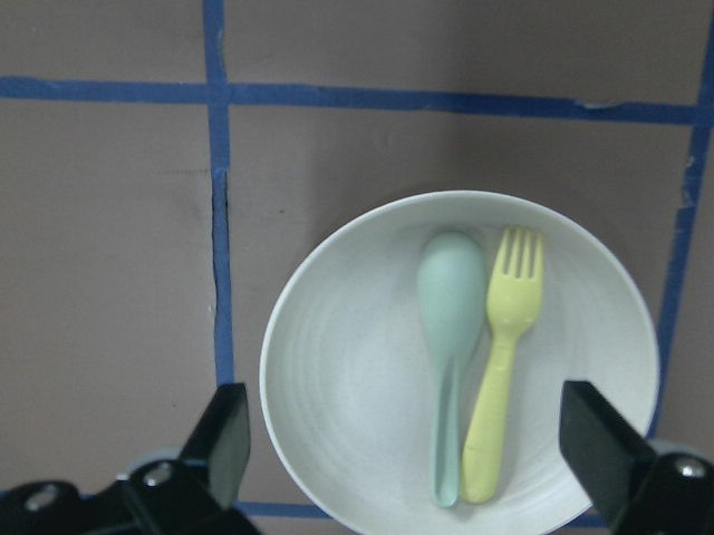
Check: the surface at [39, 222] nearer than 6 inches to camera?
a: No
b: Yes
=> a
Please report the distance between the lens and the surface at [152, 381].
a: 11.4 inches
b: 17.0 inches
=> a
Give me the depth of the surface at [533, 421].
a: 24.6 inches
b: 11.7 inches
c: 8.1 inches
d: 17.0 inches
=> b
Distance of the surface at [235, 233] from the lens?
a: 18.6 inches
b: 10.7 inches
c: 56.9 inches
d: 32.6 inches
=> b
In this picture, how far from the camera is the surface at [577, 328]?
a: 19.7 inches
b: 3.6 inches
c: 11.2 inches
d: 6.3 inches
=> c
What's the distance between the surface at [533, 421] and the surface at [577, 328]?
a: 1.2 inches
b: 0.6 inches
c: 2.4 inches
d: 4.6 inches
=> c
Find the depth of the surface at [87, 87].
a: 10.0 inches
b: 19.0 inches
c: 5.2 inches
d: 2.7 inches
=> a
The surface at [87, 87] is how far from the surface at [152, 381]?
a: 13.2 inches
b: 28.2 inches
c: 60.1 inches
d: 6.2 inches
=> d
